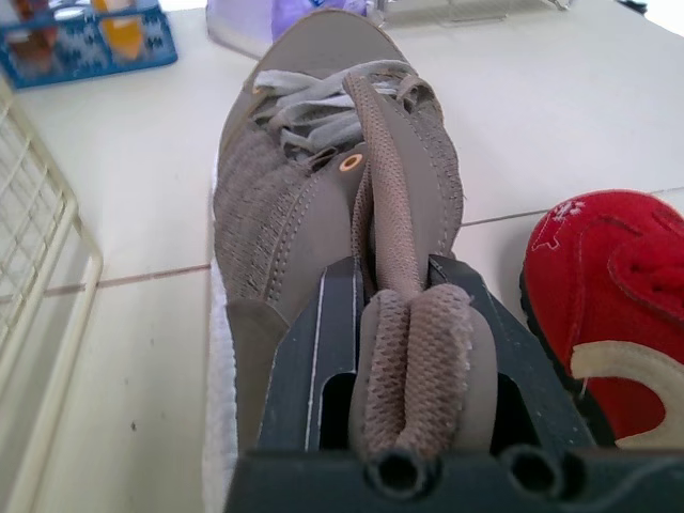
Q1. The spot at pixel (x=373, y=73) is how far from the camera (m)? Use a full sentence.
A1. The spot at pixel (x=373, y=73) appears at a camera distance of 0.146 m.

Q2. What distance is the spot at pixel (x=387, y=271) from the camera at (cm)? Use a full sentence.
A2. The spot at pixel (x=387, y=271) lies at roughly 8.7 cm from the camera.

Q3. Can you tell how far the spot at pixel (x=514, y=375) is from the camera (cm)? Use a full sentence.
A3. In this image, the depth of the spot at pixel (x=514, y=375) is roughly 6.1 cm.

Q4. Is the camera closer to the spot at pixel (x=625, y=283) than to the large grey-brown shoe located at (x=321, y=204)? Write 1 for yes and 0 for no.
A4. 0

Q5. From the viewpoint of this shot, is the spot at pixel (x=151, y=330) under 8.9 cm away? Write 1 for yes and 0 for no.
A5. 0

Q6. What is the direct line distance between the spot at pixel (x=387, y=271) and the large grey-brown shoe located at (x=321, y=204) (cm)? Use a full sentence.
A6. Taking depth into account, the spot at pixel (x=387, y=271) and the large grey-brown shoe located at (x=321, y=204) are 2.9 cm apart.

